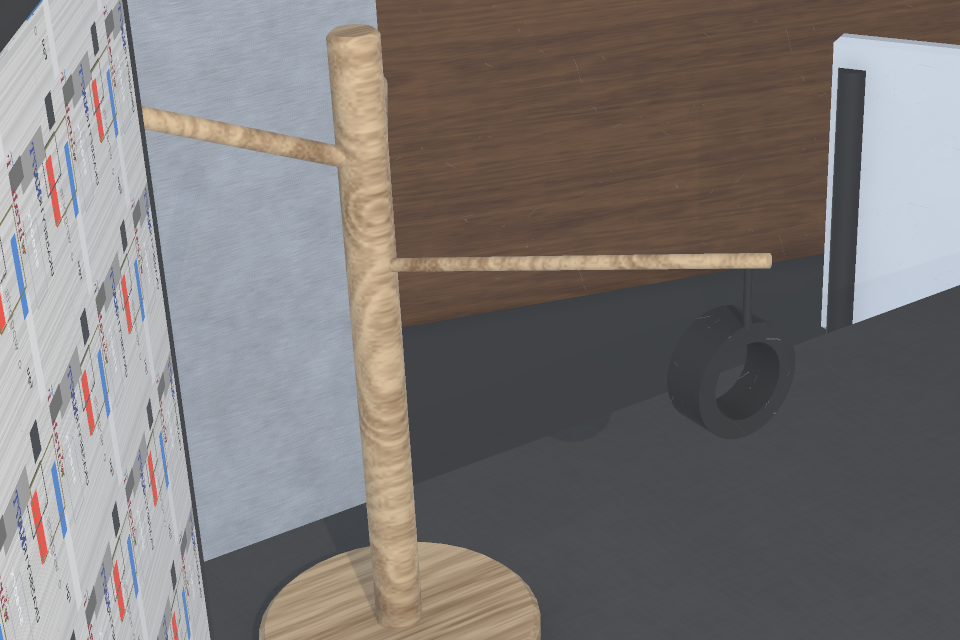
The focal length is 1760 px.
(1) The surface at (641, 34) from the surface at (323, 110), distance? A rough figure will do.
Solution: 1.1 m
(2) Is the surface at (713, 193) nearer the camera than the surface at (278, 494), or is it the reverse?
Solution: the surface at (278, 494)
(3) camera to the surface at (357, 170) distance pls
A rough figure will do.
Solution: 0.7 m
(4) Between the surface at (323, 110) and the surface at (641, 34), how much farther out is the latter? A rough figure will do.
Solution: 0.9 m
